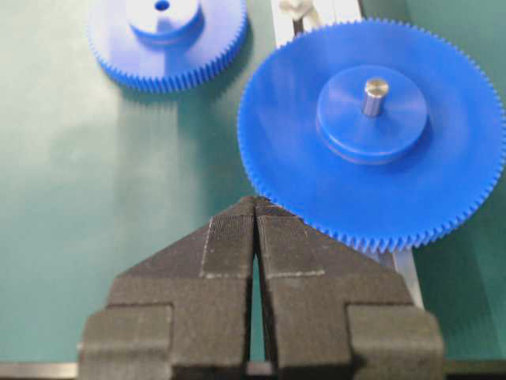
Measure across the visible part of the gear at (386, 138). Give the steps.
True span ≈ 14.5 cm
Edge pixels: (264, 62), (484, 199)
Span in pixels = √((484 − 264)² + (199 − 62)²) = 259 px
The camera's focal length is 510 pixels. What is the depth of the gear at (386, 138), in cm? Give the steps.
Depth = focal length × true span / span in pixels = 510 × 14.5 / 259 = 28.6 cm
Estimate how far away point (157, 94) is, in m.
0.369
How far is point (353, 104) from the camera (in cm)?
28.0
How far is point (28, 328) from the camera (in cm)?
30.1
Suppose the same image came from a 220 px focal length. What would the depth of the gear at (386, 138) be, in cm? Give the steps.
Depth = focal length × true span / span in pixels = 220 × 14.5 / 259 = 12.3 cm
